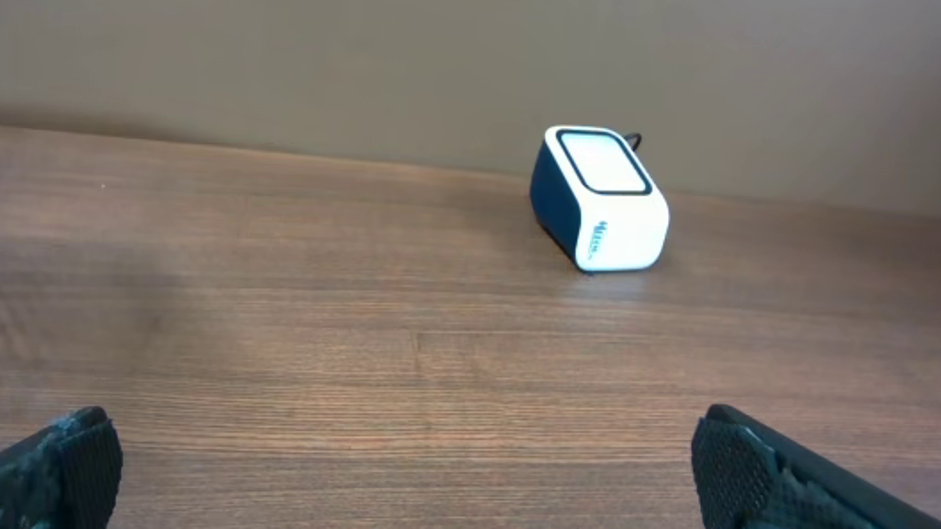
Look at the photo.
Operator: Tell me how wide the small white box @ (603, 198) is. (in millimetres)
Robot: About 102 mm
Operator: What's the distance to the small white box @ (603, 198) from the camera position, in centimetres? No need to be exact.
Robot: About 48 cm
